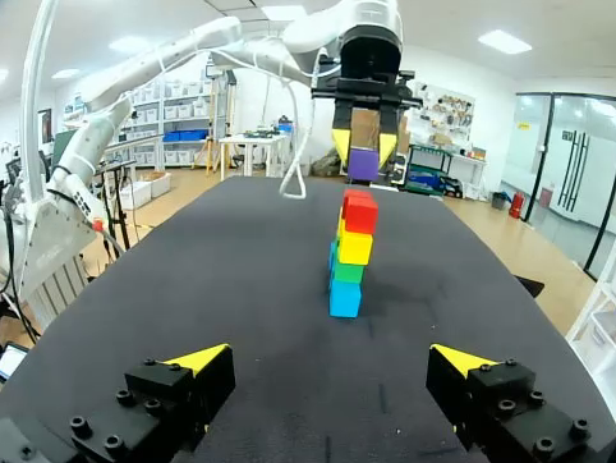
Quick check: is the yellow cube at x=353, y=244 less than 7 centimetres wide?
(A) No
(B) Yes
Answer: B
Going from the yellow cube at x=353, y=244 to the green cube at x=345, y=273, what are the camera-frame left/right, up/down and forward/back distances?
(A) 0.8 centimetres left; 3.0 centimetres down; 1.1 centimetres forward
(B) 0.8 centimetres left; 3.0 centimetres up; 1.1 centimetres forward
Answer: A
